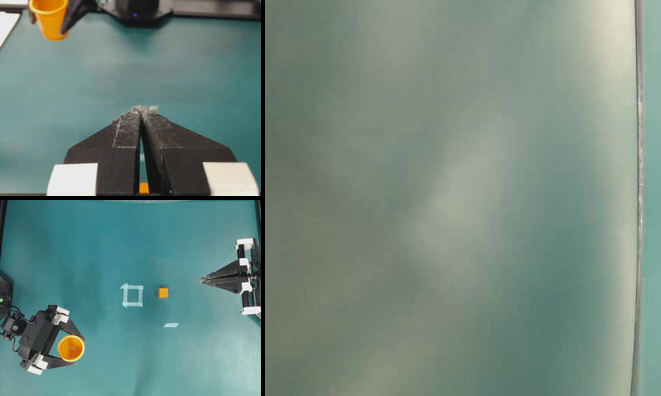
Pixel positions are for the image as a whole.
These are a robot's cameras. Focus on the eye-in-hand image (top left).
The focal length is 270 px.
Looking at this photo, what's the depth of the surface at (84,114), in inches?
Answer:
Around 17.4 inches.
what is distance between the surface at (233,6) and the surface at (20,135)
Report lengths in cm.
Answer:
Around 58.2 centimeters.
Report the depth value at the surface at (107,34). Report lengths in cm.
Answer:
Roughly 59.5 centimeters from the viewpoint.
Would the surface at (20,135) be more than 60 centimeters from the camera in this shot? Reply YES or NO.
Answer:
NO
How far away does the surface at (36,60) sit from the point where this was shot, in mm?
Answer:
Depth: 527 millimeters.
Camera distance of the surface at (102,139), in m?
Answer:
Approximately 0.104 meters.
